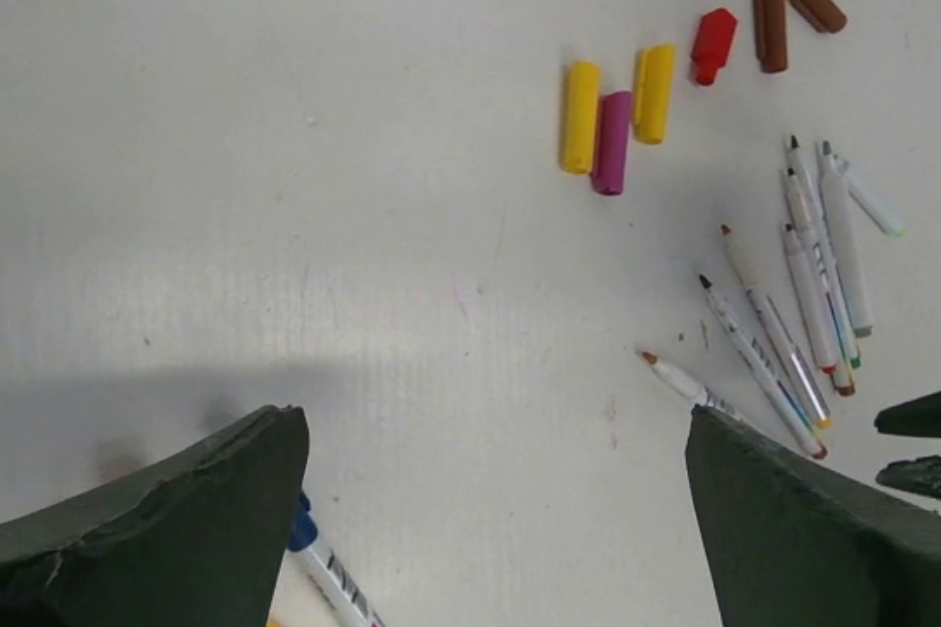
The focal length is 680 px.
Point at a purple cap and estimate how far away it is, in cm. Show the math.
Location: (617, 106)
Edge pixels: (605, 193), (618, 93)
Size in the image = sqrt((618 - 605)^2 + (193 - 93)^2) = 101 px
True size ≈ 4.0 cm
Distance = focal length * true size / size in the image = 680 * 4.0 / 101 = 26.9 cm
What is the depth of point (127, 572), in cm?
8.1
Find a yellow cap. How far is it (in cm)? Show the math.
Location: (655, 61)
Edge pixels: (645, 141), (658, 46)
Size in the image = sqrt((658 - 645)^2 + (141 - 46)^2) = 96 px
True size ≈ 4.1 cm
Distance = focal length * true size / size in the image = 680 * 4.1 / 96 = 29.0 cm
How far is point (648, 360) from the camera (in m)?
0.293
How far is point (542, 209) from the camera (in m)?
0.265
